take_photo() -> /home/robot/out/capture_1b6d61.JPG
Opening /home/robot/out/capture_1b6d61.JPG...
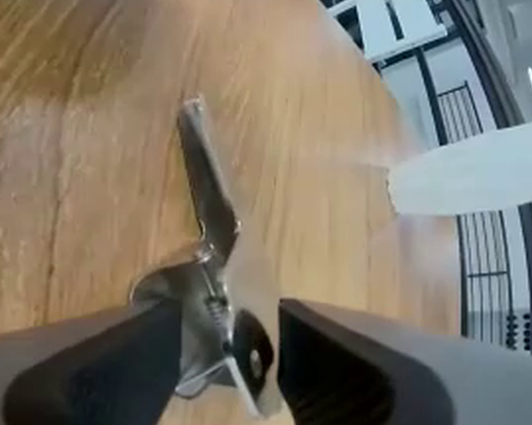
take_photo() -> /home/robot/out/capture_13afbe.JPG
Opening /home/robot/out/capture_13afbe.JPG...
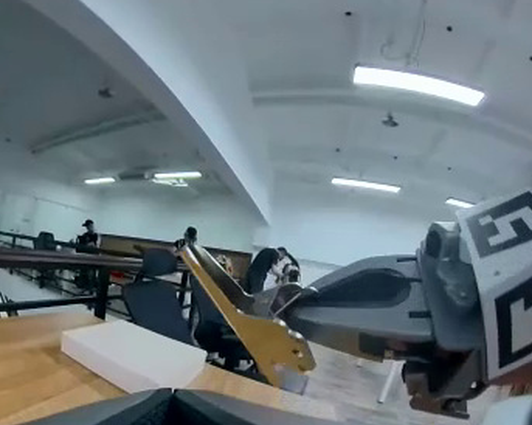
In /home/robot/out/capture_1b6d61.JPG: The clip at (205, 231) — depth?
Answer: approximately 13.1 cm
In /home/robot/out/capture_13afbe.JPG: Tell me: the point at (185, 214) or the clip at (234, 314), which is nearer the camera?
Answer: the clip at (234, 314)
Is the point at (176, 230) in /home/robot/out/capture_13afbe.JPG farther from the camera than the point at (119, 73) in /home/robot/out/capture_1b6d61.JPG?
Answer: yes
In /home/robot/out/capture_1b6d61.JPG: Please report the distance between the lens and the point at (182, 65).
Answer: approximately 12.7 cm
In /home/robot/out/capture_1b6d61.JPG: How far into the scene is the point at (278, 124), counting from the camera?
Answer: approximately 17.7 cm
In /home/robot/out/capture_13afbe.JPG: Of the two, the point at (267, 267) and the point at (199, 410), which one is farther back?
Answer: the point at (267, 267)
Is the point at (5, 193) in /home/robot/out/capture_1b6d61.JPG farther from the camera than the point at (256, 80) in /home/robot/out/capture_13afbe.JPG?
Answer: no
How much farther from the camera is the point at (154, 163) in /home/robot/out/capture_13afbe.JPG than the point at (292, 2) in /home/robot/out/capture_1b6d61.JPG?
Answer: 489.1 cm
